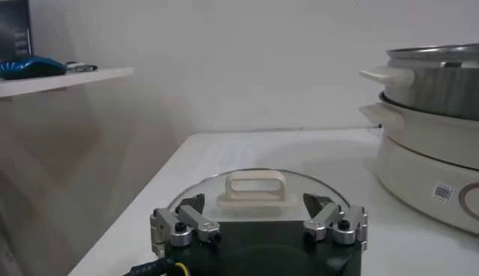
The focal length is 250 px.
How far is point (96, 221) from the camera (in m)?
0.983
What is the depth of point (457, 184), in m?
0.293
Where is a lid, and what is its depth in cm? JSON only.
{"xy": [250, 195], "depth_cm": 37.0}
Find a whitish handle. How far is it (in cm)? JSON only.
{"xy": [240, 176], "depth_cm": 36.3}
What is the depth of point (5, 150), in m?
0.892
